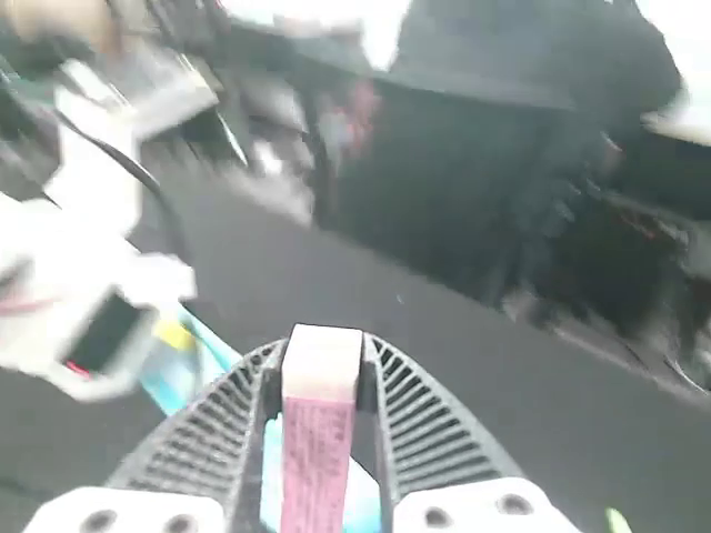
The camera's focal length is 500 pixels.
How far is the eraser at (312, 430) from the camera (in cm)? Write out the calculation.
Actual size ≈ 1.7 cm
Edge pixels: (282, 427), (352, 434)
Size in pixels = √((352 - 282)² + (434 - 427)²) = 70 px
Distance = focal length · actual size / size in pixels = 500 · 1.7 / 70 = 12.1 cm
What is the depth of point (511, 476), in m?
0.081
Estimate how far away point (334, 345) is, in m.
0.127
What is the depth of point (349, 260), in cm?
59.8
